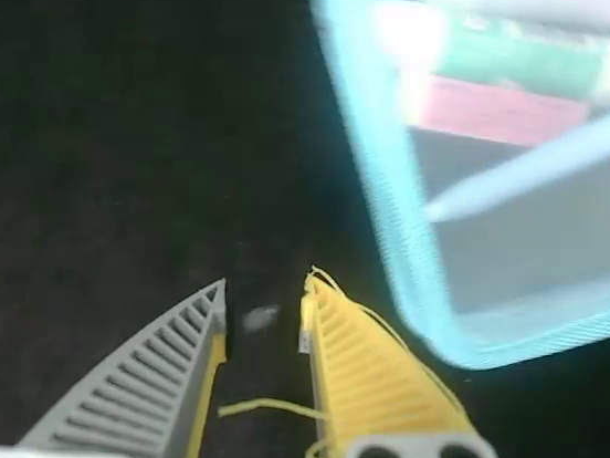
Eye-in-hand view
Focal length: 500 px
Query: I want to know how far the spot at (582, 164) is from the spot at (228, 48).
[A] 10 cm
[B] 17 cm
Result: B
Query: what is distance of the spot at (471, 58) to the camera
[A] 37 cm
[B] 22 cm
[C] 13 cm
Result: B
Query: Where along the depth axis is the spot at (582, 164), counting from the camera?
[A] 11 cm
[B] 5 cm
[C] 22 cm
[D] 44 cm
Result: C
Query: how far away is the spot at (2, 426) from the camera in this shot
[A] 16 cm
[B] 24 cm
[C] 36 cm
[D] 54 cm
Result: B
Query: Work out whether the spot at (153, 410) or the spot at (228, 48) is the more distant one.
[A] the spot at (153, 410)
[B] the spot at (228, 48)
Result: B
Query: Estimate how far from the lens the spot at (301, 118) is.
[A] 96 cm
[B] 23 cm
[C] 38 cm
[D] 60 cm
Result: B
